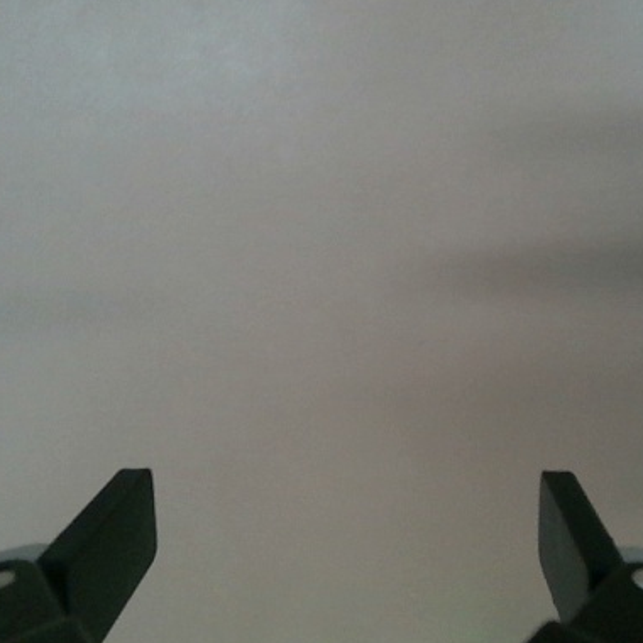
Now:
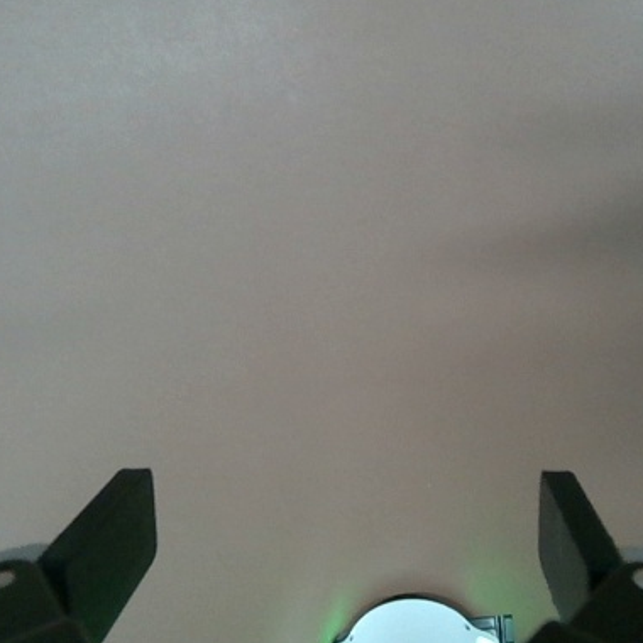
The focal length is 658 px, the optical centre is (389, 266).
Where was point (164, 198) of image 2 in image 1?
[129, 253]
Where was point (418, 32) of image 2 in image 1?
[435, 86]
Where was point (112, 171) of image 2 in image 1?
[71, 218]
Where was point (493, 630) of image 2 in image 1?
out of view
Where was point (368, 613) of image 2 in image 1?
out of view
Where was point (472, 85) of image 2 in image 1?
[494, 151]
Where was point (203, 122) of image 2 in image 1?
[179, 171]
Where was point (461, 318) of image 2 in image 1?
[461, 414]
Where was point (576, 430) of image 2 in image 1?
hidden
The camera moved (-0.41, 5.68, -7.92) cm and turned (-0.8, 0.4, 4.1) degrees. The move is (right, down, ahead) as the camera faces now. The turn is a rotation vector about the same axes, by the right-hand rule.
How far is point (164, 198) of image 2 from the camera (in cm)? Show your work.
Same point in image 1: (129, 253)
Lens distortion: small
Without the rotation = (129, 253) rotated by (0.8, -0.4, -4.1) degrees = (123, 263)
Disparity in y = 263 − 198 = 65 px
Pixels from centre = 263 − 266 = -3 px
Depth = (focal length × move down − pixels from centre × move ahead) / disparity = (658 × 5.68 − (-3) × (-7.92)) / 65 = (3737.44 − 23.76) / 65 = 3713.68 / 65 = 57.1 cm
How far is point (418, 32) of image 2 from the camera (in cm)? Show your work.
Same point in image 1: (435, 86)
Lens distortion: small
Without the rotation = (435, 86) rotated by (0.8, -0.4, -4.1) degrees = (417, 73)
Disparity in y = 73 − 32 = 41 px
Pixels from centre = 73 − 266 = -193 px
Depth = (focal length × move down − pixels from centre × move ahead) / disparity = (658 × 5.68 − (-193) × (-7.92)) / 41 = (3737.44 − 1528.56) / 41 = 2208.88 / 41 = 53.9 cm
